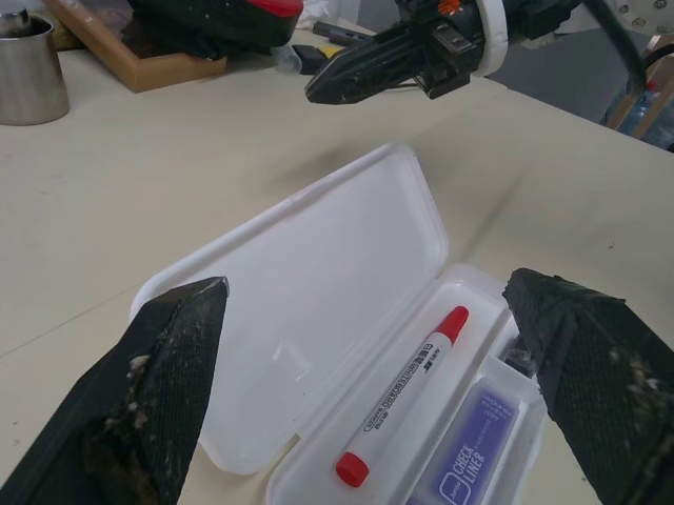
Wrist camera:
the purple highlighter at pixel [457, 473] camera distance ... 18.1 cm
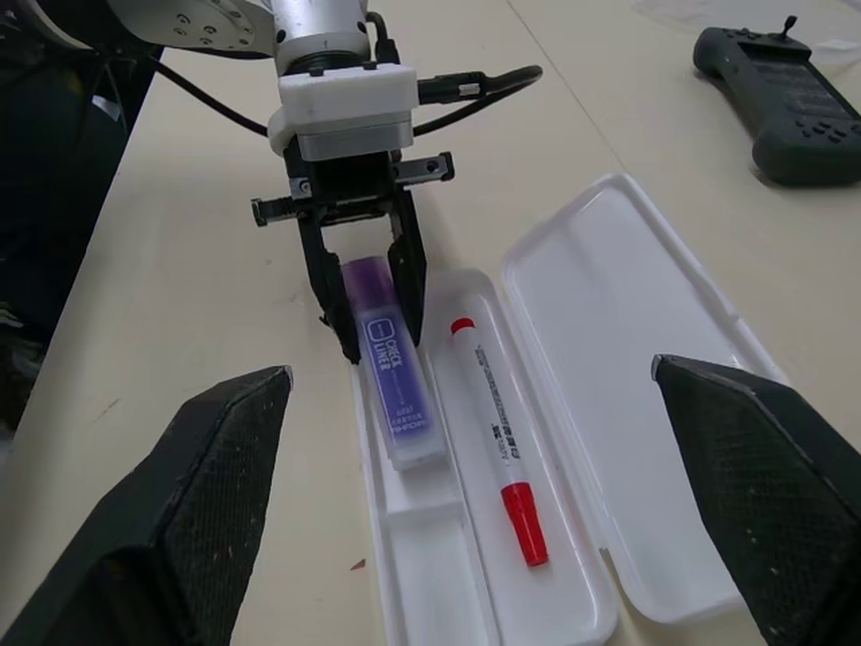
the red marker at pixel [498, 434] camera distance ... 24.6 cm
